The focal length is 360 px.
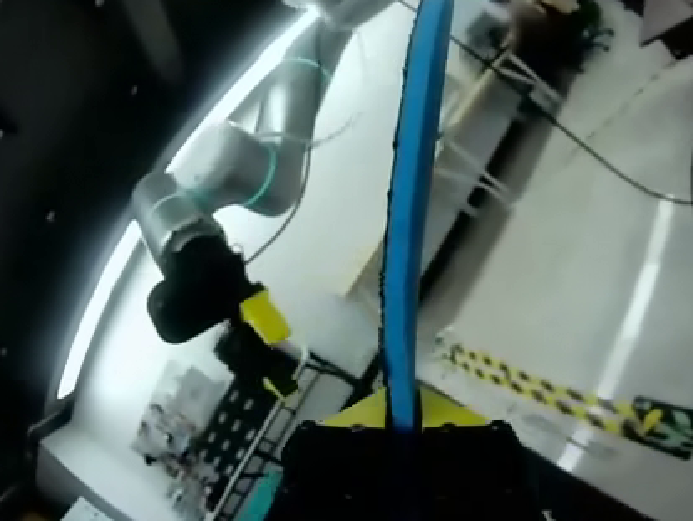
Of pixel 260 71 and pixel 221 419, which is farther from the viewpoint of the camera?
pixel 260 71

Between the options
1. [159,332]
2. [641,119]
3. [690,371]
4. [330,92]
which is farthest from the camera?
[330,92]

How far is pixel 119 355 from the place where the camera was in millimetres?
2848

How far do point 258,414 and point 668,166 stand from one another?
3133 millimetres

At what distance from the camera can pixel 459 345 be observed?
216.0cm

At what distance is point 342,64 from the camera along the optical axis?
128.45 inches

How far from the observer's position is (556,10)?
245.4 cm

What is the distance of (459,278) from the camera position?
278.7cm

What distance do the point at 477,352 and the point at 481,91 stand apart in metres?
2.300

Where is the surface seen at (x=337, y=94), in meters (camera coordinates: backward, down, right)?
(-3.224, -1.623, -0.137)

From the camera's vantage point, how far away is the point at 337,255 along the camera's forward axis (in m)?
3.097

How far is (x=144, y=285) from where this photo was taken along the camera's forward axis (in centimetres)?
291.9

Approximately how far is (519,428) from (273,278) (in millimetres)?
2300

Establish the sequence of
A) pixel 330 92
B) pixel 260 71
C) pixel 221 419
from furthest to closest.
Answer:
1. pixel 330 92
2. pixel 260 71
3. pixel 221 419

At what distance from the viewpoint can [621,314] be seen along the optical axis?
106.0 centimetres

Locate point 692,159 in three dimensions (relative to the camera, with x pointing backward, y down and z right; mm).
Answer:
(-970, -466, 1533)

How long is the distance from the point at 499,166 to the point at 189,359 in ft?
11.789

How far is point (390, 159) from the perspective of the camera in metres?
3.218

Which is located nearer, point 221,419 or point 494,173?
point 221,419

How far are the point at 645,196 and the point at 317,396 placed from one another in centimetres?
292.2

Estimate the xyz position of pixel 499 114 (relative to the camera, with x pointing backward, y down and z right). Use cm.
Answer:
(-348.4, -166.5, 168.1)

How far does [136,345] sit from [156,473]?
1.339 meters
